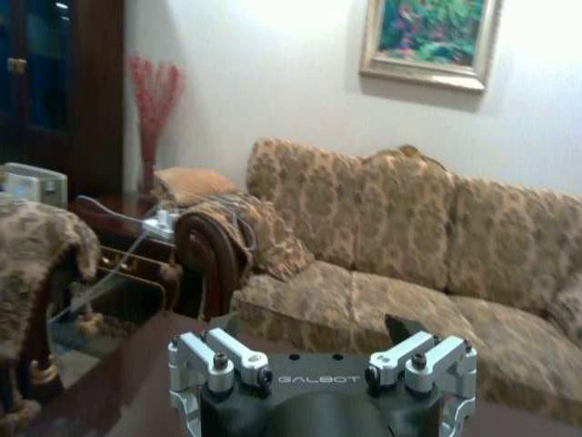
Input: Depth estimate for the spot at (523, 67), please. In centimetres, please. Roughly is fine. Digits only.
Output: 185
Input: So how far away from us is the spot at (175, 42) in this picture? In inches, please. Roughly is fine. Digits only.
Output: 88
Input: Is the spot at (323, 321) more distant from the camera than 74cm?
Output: yes
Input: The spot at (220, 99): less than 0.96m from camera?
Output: no
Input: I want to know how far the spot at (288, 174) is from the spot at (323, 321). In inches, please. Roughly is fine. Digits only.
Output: 33
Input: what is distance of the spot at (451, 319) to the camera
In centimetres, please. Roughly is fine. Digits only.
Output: 135
